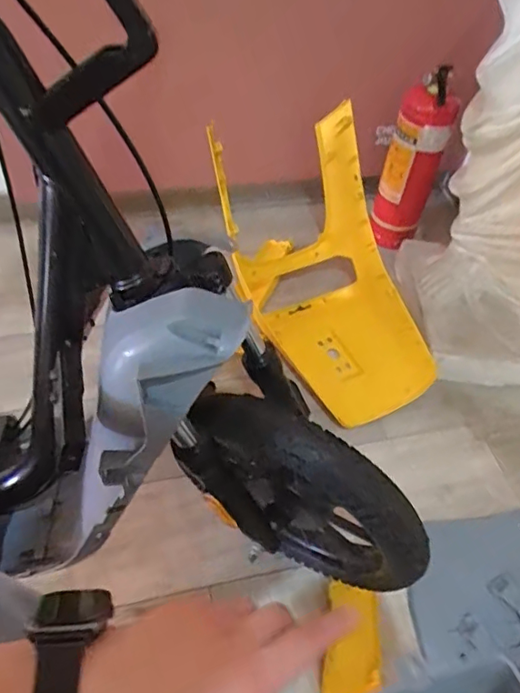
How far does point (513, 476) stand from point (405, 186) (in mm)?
704

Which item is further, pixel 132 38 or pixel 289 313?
pixel 289 313

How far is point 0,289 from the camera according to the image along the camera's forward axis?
1178mm

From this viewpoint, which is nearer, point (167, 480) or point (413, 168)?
point (167, 480)

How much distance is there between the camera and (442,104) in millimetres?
1155

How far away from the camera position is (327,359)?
3.808ft

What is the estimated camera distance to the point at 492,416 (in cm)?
108.6

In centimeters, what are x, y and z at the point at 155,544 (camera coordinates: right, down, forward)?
(-17.5, 32.9, 89.7)

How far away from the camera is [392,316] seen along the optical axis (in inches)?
45.31

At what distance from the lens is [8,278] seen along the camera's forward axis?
1.179 metres

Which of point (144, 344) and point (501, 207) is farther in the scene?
point (501, 207)

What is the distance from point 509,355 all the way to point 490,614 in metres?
0.491

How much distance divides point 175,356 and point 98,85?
0.260 m

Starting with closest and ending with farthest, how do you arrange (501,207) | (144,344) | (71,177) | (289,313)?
(71,177)
(144,344)
(501,207)
(289,313)

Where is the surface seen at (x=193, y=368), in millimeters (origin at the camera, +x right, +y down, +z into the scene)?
(-58, 19, 466)

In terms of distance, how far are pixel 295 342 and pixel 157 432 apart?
2.271 feet

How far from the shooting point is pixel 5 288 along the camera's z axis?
1170 millimetres

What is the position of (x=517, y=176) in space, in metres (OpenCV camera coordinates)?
(0.487, -0.320, 1.019)

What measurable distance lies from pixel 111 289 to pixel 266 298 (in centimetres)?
75.2

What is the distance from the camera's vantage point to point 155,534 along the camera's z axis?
903 mm

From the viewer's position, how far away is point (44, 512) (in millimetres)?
729

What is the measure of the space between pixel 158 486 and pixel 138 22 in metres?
0.716

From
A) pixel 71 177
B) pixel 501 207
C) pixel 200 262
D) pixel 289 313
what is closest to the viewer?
pixel 71 177
